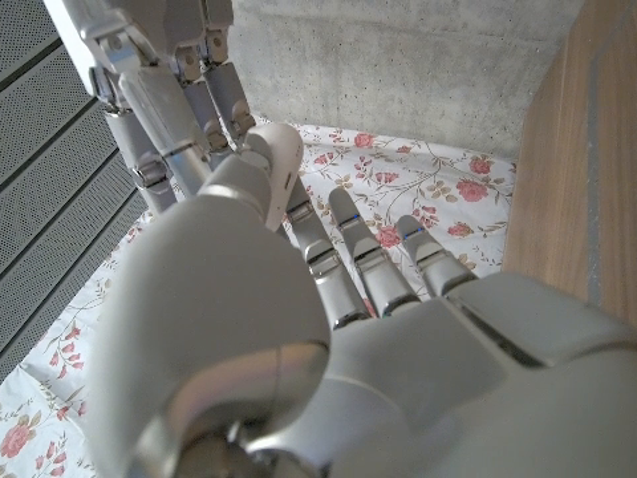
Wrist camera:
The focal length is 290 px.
Q1. Along the viewing direction, how far away is the point at column 128, row 214 in centimeters? Just the number.
A1. 150

Q2. How far apart, point to point, are the point at column 88, row 210 and the point at column 632, row 225 in centimeters? Just the number.
A2. 168

Q3. Taking the point at column 632, row 225 as the reference, how far behind it is the point at column 560, row 118 in depth in centimeters? Just the number.
A3. 24

Q4. I need to know which of the point at column 540, row 260 and the point at column 0, row 355 is farther from the camera.
A4. point at column 0, row 355

Q5. Compute the depth of the point at column 88, row 210 in camera coordinates. Measure in centimeters. Just the number.
A5. 131

Q6. Let me check the distance from the point at column 540, row 260 to the point at column 0, row 355. Measure in centimeters. Just the number.
A6. 175

Q7. How far away from the viewer does the point at column 516, row 191 sit in centimeters? Just the number.
A7. 61

